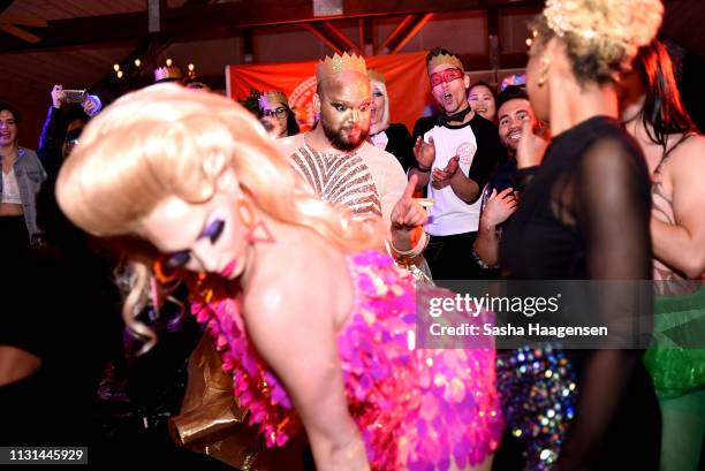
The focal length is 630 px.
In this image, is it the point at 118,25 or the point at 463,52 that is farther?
the point at 463,52

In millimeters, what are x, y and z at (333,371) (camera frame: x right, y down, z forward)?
(-37, 264, 1216)

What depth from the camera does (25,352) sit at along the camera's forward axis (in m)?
1.84

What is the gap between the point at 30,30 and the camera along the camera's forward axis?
853 centimetres

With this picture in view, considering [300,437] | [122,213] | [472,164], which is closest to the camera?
[122,213]

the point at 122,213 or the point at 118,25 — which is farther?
the point at 118,25

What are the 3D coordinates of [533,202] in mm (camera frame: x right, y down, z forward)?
(353, -65, 1215)

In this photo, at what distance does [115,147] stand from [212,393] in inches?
62.7

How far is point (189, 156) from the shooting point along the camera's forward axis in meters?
1.12

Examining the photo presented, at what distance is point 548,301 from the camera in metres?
1.31

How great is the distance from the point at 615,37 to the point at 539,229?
1.27 feet

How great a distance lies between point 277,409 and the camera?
1.68 meters

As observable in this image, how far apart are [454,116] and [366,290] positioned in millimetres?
2665

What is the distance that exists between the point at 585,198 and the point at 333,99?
1.53m

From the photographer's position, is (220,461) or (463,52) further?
(463,52)

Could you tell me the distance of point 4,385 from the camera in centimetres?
183

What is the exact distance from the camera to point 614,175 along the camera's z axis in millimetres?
1068

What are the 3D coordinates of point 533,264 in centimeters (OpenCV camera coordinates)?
(35, 6, 121)

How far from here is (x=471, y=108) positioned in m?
3.97

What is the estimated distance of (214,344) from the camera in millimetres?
2488

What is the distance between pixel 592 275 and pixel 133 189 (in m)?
0.83

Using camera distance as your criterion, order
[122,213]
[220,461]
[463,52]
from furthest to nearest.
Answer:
[463,52], [220,461], [122,213]

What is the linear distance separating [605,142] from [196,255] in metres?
0.77
